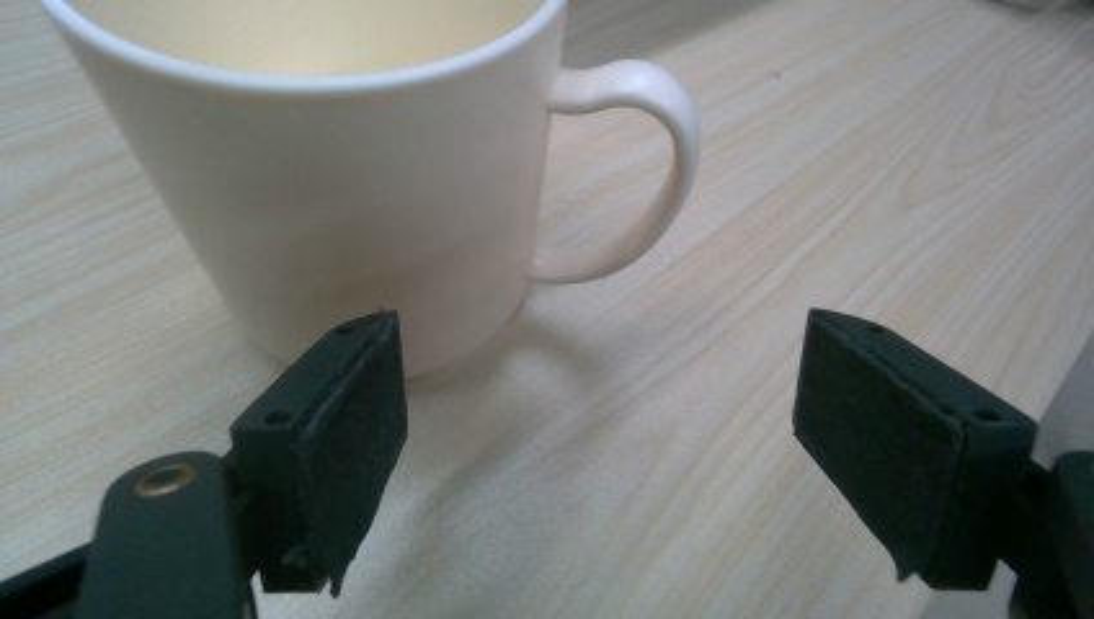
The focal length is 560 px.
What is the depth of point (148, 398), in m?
0.137
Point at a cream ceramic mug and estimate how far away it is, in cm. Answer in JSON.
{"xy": [331, 122], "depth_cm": 7.6}
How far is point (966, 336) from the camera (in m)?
0.183
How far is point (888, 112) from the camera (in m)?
0.247
